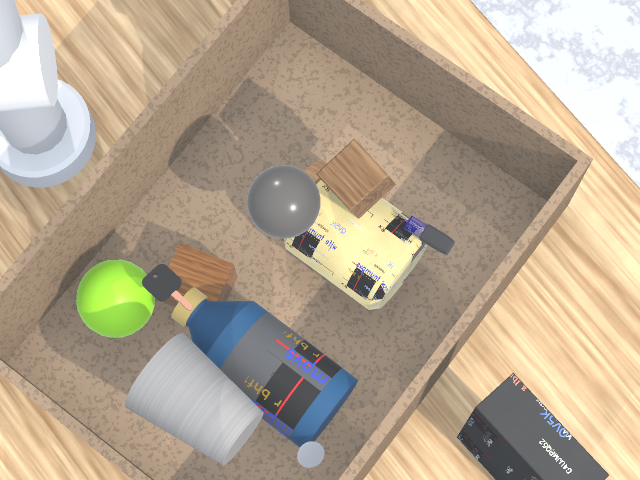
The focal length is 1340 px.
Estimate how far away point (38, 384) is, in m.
1.10
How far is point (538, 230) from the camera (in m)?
1.00
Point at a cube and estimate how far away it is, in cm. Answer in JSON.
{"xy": [356, 179], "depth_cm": 101.2}
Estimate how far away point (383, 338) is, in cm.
110.2
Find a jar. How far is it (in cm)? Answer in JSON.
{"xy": [358, 247], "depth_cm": 104.3}
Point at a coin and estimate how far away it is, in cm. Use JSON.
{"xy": [310, 454], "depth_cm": 101.0}
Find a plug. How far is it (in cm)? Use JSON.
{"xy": [430, 235], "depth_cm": 103.7}
